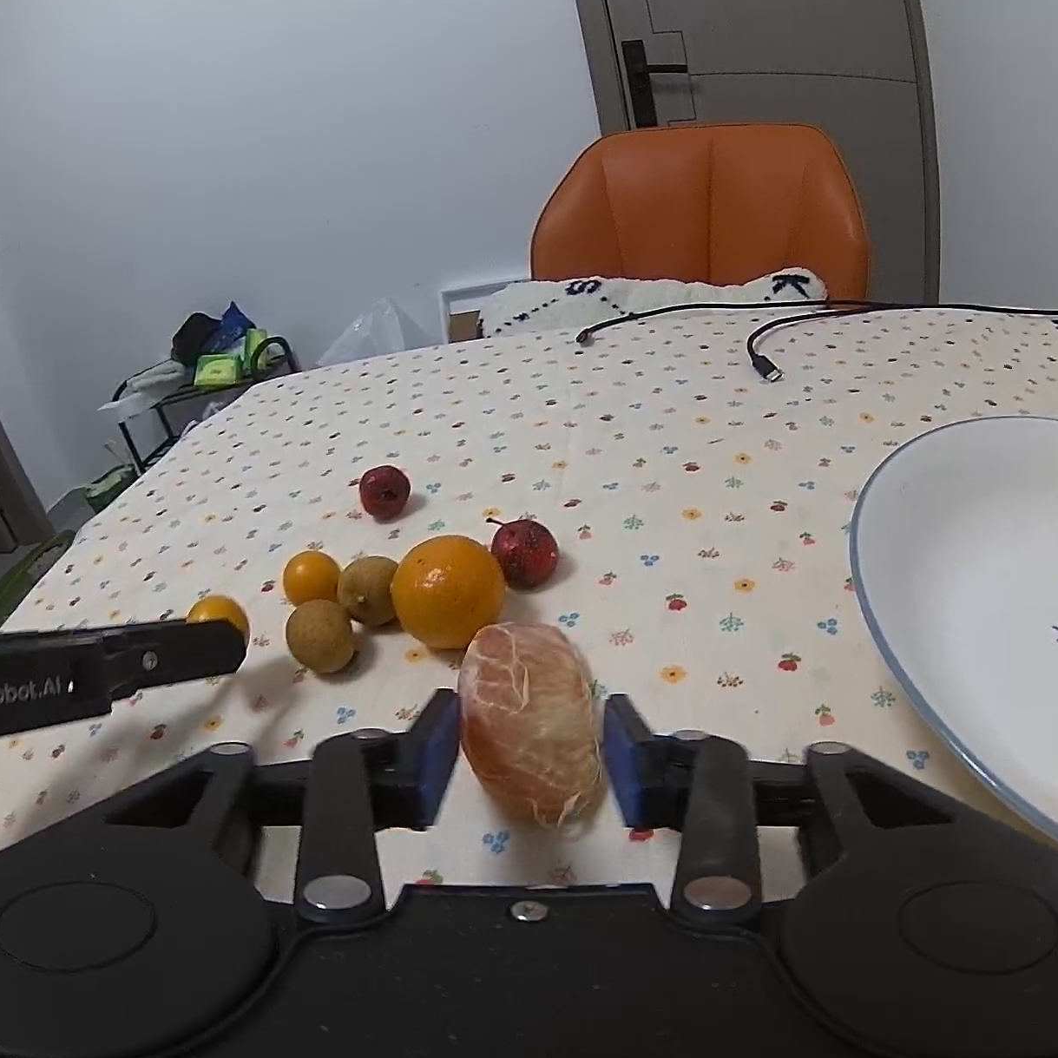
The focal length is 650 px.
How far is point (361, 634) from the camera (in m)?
0.24
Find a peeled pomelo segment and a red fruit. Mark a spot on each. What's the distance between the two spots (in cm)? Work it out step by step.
Peeled pomelo segment: at (532, 746), depth ~ 13.1 cm
Red fruit: at (382, 484), depth ~ 29.6 cm
Gap in the image plane ~ 10.0 cm
Depth gap = 29.6 - 13.1 = 16.5 cm
Straight-line distance = sqrt(gap in the image plane**2 + depth gap**2) = sqrt(10.0**2 + 16.5**2) = 19.3 cm
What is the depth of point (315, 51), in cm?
128.9
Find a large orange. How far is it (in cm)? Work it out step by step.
Pixel: (450, 586)
Edges: (404, 628), (491, 554)
Size in the image = sqrt((491 - 404)**2 + (628 - 554)**2) = 114 px
Physical size ~ 3.8 cm
Depth = focal length * physical size / size in the image = 650 * 3.8 / 114 = 21.7 cm
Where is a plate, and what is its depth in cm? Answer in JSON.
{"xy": [1004, 606], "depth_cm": 17.7}
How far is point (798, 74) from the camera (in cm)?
117.2
